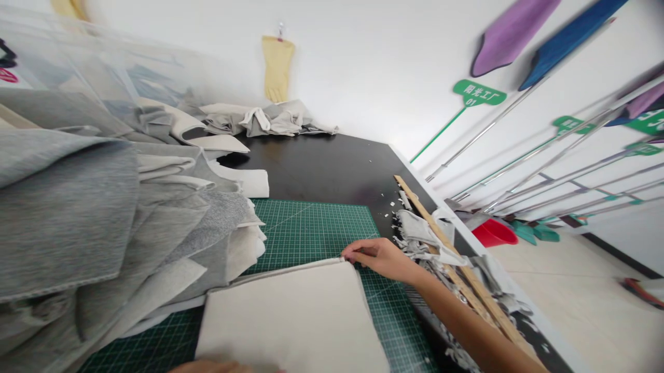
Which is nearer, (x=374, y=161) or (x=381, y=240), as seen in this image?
(x=381, y=240)

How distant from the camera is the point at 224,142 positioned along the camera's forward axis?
0.519m

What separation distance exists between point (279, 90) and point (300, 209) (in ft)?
2.682

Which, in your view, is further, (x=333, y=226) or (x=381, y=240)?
(x=333, y=226)

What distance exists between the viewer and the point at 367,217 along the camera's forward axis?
1.408 feet

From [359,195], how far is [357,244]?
76.9 cm

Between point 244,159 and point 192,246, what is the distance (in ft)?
1.515

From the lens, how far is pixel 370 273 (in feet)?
0.989

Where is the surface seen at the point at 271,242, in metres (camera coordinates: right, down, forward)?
(-0.109, 0.145, 0.306)

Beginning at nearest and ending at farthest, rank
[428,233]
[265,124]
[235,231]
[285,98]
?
[235,231] < [428,233] < [265,124] < [285,98]

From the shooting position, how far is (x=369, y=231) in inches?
15.35

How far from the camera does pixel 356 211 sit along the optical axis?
433 mm

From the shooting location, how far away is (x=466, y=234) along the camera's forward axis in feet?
1.584

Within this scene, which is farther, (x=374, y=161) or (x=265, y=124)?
(x=374, y=161)

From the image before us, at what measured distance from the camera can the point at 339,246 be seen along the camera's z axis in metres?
0.334

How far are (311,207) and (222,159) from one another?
1.267 feet

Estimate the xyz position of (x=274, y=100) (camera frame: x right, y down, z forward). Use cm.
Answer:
(-27.6, -57.8, 81.6)

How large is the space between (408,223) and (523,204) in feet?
7.848

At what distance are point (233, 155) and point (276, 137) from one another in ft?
0.892

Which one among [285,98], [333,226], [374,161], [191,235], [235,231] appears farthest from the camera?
[374,161]

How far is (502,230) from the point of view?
147.9cm

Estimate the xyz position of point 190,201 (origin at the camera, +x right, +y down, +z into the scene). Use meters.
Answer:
(-0.163, 0.026, 0.188)

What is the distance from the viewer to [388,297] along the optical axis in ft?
0.901
